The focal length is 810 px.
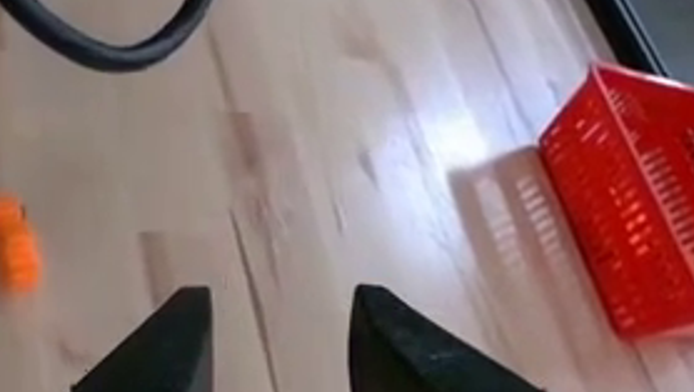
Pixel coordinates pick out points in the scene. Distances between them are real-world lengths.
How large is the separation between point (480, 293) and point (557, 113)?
0.134 meters

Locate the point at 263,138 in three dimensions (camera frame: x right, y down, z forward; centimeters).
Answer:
(-3.9, -2.6, 36.9)

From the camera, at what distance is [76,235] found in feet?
0.939

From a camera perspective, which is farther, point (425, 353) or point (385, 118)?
point (385, 118)

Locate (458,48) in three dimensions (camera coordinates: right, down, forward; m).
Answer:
(0.064, -0.088, 0.505)

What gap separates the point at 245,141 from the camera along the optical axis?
0.361m

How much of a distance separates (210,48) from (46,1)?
0.080 meters

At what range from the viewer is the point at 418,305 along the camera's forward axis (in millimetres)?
371

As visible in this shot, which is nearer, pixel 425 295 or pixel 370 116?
pixel 425 295

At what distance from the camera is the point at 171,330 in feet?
0.293

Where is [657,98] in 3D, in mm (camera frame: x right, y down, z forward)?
(178, -57, 506)

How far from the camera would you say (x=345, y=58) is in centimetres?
43.5

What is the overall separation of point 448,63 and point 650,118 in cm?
12.9

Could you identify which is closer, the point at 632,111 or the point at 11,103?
the point at 11,103

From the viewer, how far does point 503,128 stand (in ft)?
1.598

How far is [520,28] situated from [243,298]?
1.075 ft

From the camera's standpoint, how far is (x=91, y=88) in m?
0.325

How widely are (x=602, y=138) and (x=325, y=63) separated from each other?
6.01 inches

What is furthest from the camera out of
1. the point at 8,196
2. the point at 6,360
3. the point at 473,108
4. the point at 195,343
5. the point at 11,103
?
the point at 473,108

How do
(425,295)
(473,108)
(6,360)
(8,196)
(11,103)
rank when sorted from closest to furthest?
(6,360), (8,196), (11,103), (425,295), (473,108)

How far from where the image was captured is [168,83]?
35.2cm

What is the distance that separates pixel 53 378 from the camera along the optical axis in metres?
0.255

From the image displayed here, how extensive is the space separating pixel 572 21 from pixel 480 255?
0.268m
